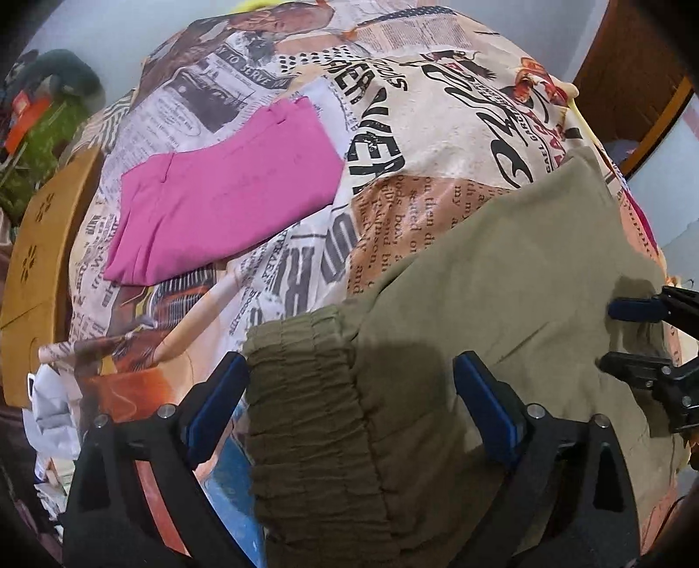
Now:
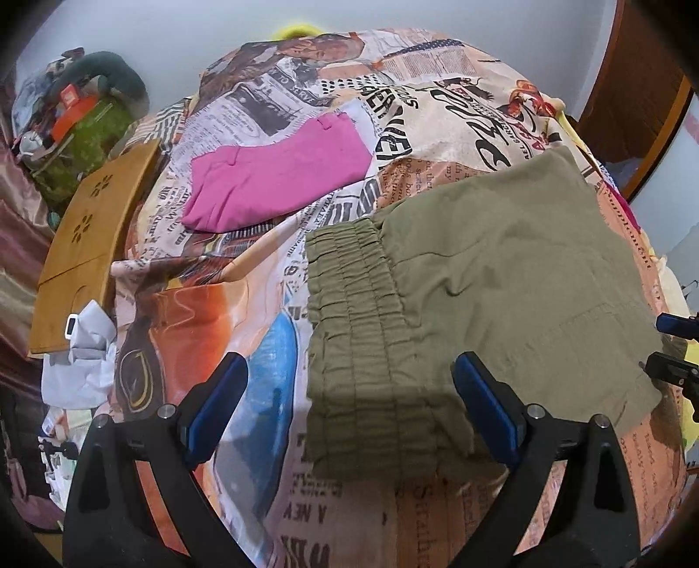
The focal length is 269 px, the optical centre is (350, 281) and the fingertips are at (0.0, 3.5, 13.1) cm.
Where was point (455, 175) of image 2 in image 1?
[466, 199]
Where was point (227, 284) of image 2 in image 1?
[165, 366]
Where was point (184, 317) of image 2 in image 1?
[126, 410]
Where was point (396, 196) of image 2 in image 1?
[380, 242]
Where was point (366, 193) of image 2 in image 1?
[334, 238]
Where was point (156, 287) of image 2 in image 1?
[92, 367]
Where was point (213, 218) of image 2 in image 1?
[139, 267]
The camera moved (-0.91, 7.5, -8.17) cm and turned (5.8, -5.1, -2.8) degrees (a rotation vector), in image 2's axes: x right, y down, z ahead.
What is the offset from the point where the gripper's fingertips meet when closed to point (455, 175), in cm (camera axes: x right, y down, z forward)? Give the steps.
Same point in image 1: (466, 199)
Lens distortion: too large to triangulate
Depth by eye ≈ 25.5 cm
Right of the camera ≈ 11.1 cm
Down from the camera ≈ -11.3 cm
Offset = (right, down, depth) − fingertips = (11.1, -11.3, 25.5) − (0.0, 3.5, 13.1) = (11.1, -14.8, 12.4) cm
Would the fingertips close on that exact spot? no
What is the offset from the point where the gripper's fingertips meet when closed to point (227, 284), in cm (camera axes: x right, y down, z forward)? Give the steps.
Same point in image 1: (165, 366)
Lens distortion: too large to triangulate
Depth by eye ≈ 25.8 cm
Right of the camera ≈ -12.8 cm
Down from the camera ≈ 0.3 cm
Offset = (right, down, depth) − fingertips = (-12.8, 0.3, 25.8) − (0.0, 3.5, 13.1) = (-12.8, -3.2, 12.7) cm
Would the fingertips close on that exact spot? no
